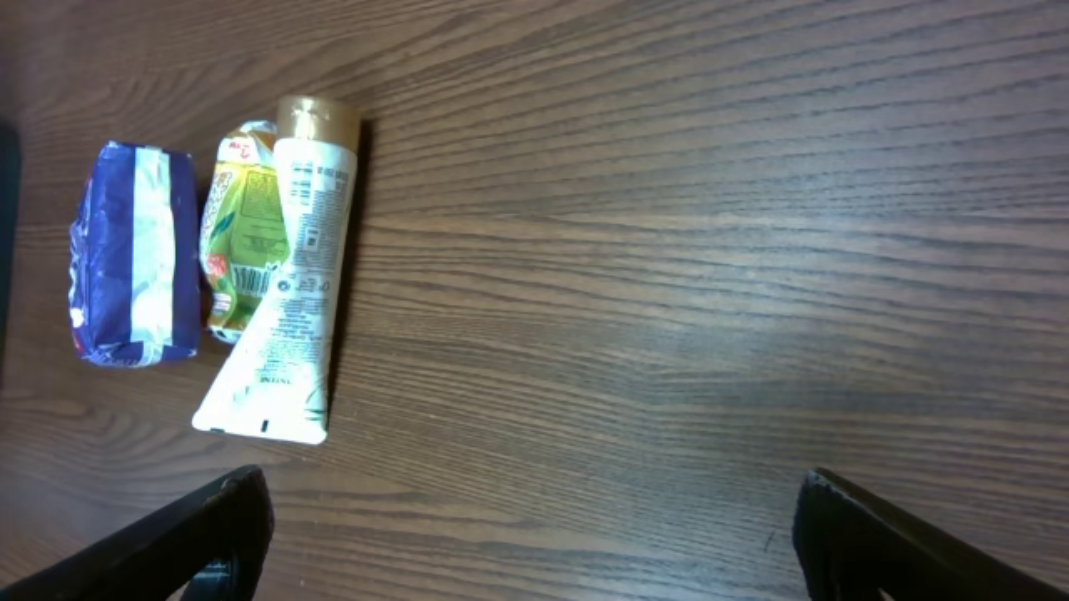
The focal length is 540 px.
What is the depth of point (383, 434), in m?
0.335
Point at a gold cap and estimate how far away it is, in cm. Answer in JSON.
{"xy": [321, 119], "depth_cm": 31.0}
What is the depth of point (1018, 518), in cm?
20.5
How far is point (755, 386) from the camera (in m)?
0.245
